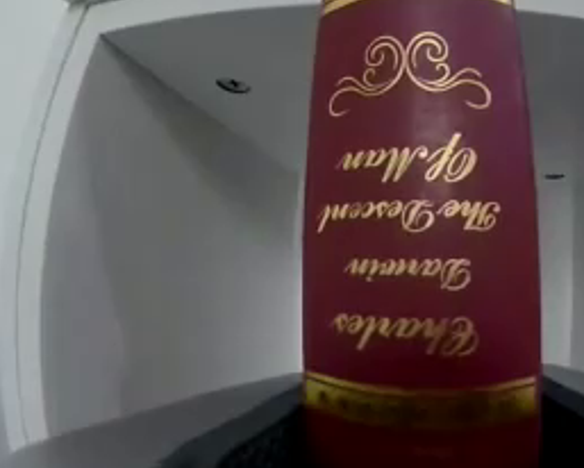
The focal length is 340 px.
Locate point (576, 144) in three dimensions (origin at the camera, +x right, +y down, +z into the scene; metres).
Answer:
(0.148, -0.048, 0.136)

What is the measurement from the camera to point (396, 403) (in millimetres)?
55

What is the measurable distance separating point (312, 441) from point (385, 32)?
86mm

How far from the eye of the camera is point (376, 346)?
0.057 meters

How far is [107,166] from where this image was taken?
132 mm

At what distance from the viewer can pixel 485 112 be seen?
0.167 feet

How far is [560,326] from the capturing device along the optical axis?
0.741ft

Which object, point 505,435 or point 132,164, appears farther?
point 132,164

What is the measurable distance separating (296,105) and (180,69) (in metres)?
0.053

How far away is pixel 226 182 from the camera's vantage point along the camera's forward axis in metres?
0.209

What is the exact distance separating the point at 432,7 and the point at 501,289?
0.055 metres

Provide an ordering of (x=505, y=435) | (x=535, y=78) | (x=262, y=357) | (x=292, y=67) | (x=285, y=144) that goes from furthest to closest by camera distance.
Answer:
(x=262, y=357) → (x=285, y=144) → (x=292, y=67) → (x=535, y=78) → (x=505, y=435)

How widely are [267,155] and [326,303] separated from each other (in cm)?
19.2

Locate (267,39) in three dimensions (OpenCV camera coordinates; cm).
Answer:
(-1.2, -6.4, 10.9)

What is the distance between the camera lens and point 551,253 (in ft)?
0.765

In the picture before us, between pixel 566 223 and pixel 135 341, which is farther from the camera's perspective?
pixel 566 223

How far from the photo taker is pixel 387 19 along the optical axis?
5.7cm

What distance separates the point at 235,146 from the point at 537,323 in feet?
0.625

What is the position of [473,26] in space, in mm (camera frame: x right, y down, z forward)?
(32, -40, 52)

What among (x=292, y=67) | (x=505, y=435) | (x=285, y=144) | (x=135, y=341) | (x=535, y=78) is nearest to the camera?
(x=505, y=435)

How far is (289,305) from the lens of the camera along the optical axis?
1.038 ft

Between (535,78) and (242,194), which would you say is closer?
(535,78)

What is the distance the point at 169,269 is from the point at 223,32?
10.8 centimetres
